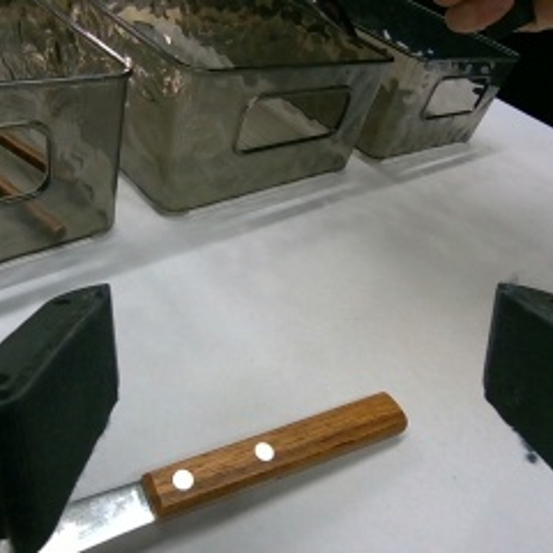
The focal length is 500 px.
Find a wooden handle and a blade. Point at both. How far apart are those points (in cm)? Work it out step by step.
Wooden handle: pixel (263, 457), depth ≈ 15.4 cm
Blade: pixel (104, 514), depth ≈ 13.2 cm
Difference across the image ≈ 4.3 cm
Depth difference = 15.4 − 13.2 = 2.2 cm
Distance = √(difference across the image² + depth difference²) = √(4.3² + 2.2²) = 4.8 cm
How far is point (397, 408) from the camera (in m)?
0.185
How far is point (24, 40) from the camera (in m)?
0.242
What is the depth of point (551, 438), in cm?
7.8
